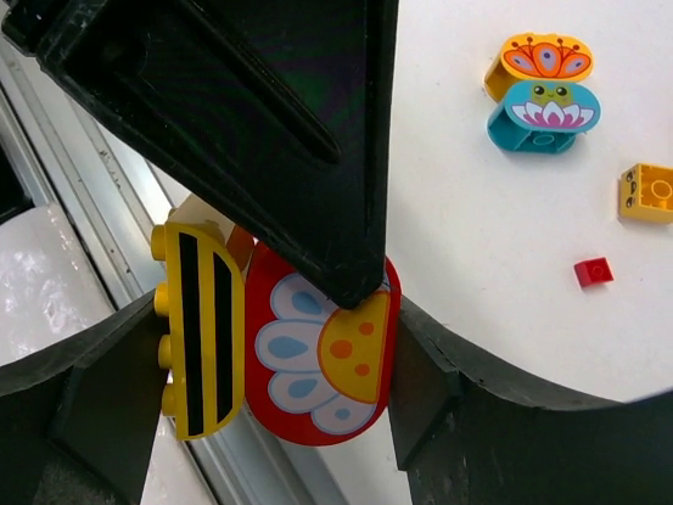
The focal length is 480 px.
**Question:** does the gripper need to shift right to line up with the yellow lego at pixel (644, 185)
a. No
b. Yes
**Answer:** b.

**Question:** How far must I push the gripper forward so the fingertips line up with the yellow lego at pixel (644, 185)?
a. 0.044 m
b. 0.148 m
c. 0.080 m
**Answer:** b.

